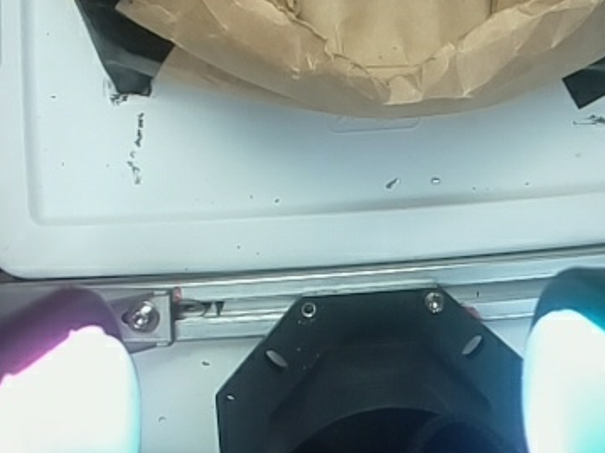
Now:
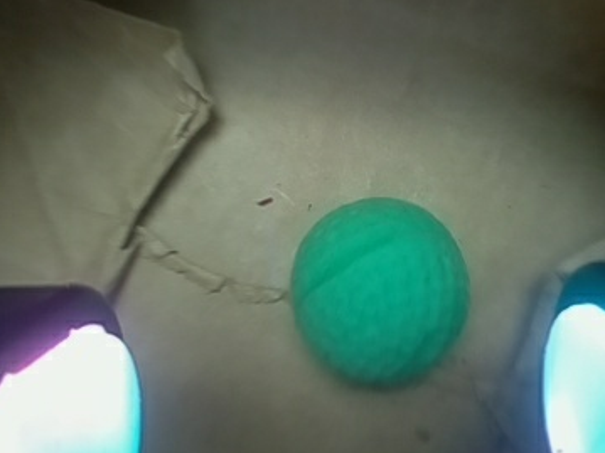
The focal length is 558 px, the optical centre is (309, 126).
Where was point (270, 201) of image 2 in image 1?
out of view
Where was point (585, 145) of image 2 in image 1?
out of view
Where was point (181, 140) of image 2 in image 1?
out of view
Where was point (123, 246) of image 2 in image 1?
out of view
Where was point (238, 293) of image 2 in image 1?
out of view
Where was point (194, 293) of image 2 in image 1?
out of view
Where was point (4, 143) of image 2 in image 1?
out of view
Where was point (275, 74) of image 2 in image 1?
out of view
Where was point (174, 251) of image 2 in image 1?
out of view
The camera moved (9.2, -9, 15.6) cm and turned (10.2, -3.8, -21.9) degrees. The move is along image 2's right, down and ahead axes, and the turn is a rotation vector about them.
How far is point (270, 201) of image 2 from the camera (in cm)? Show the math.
Same point in image 1: out of view, so can't triangulate
Depth ≈ 15.0 cm
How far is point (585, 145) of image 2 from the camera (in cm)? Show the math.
Same point in image 1: out of view, so can't triangulate
Depth ≈ 14.8 cm
